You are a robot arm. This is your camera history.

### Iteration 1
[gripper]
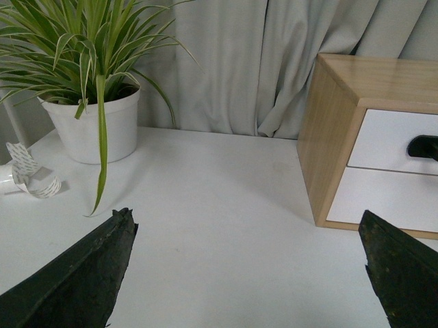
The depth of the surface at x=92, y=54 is 0.320 m.

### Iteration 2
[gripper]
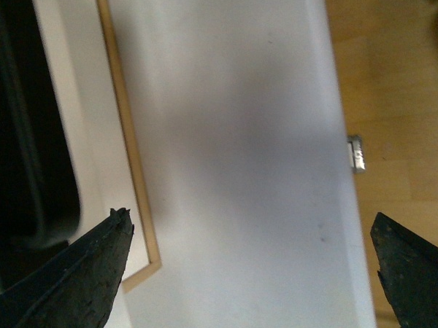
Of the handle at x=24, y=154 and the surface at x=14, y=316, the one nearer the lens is the surface at x=14, y=316.
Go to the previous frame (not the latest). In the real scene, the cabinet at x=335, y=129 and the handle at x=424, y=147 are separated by 0.101 m, point to point.
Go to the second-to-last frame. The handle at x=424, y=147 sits 0.318 m from the camera.
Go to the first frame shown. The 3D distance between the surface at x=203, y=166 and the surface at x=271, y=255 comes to 0.231 m.
